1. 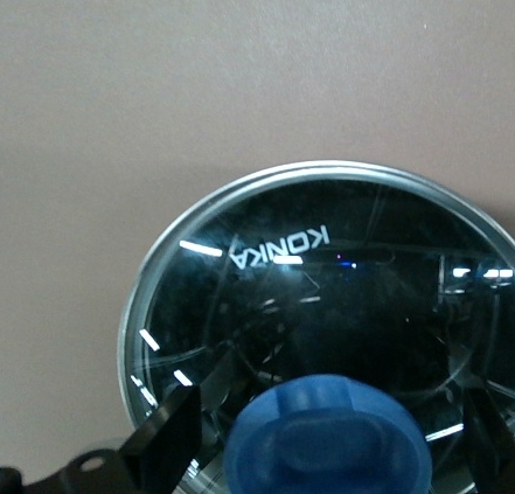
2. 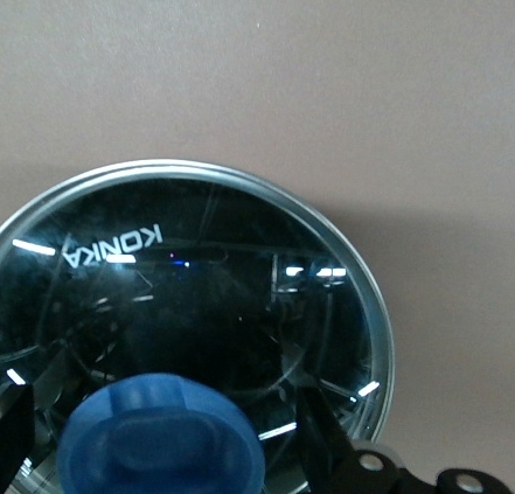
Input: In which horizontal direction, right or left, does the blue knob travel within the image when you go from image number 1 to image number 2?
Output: left
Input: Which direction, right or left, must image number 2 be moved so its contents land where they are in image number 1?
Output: right
